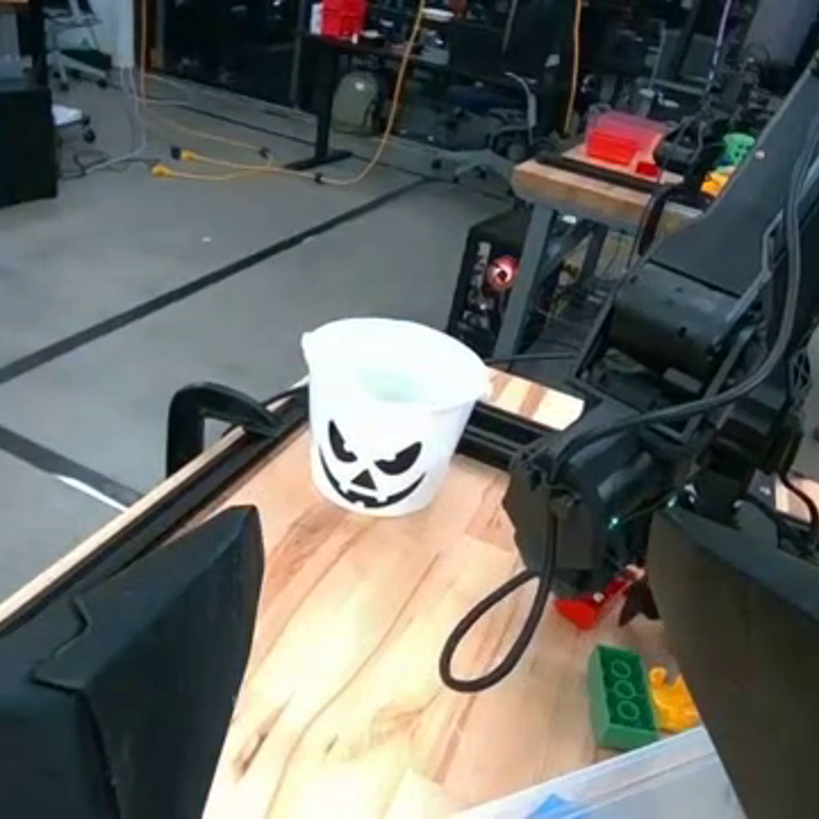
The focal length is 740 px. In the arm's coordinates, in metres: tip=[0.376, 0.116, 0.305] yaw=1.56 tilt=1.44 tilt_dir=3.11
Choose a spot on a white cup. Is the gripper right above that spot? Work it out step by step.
White cup: pixel (392, 422)
Going straight down, the gripper lands: below the image
Gap right in the image ≈ 0.014 m
Gap up in the image ≈ 0.395 m
Image right, in the arm's axes = (cos(yaw), sin(yaw)) = (cos(1.56), sin(1.56)) = (0.011, 1.000)
Image up, in the arm's axes = (-sin(yaw), cos(yaw)) = (-1.000, 0.011)
Move = gap right × image right + gap up × image up = 0.014 × (0.011, 1.000) + 0.395 × (-1.000, 0.011) = (-0.395, 0.018) m
Goal = tip + move = (0.376, 0.116) + (-0.395, 0.018) = (-0.019, 0.134) m
Distance to move = √((-0.395)² + 0.018²) = 0.395 m
Lined up (within 0.02 m)? 0.395 ≥ 0.02, so no
